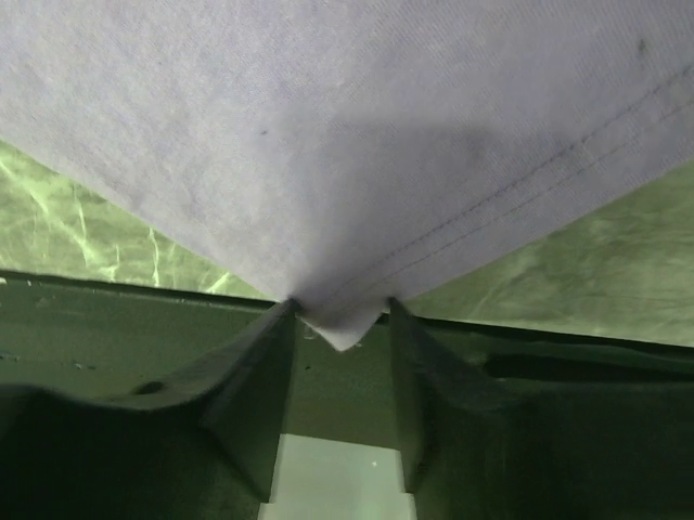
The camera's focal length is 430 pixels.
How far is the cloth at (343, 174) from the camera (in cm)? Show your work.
True span ≈ 15.7 cm
Endpoints: (64, 174), (660, 174)
Span in the image = 660 − 64 = 596 px
Depth = focal length × true span / span in the image = 430 × 15.7 / 596 = 11.3 cm
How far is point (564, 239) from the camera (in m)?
0.115
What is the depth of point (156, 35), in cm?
9.0
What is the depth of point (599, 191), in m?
0.100
